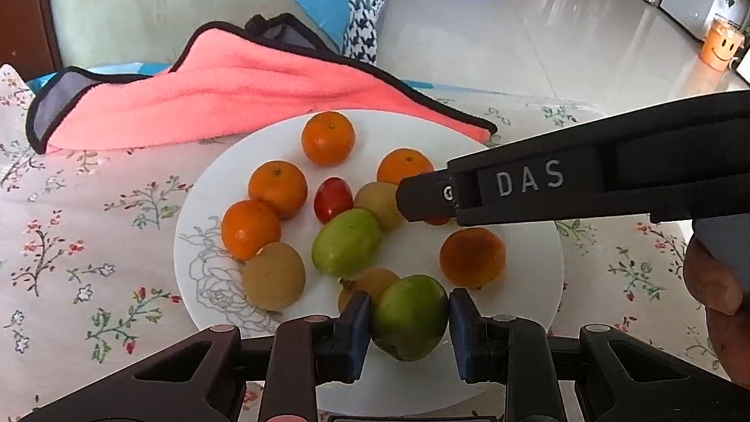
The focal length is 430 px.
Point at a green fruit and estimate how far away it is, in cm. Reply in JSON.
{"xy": [411, 317], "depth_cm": 13.6}
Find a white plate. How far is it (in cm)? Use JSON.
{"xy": [535, 260], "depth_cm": 22.6}
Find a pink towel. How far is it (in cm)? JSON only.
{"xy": [229, 98], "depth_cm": 28.0}
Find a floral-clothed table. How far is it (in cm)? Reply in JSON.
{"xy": [67, 248], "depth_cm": 18.7}
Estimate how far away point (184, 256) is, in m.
0.188
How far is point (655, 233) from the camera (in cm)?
28.3
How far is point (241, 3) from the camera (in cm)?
32.5
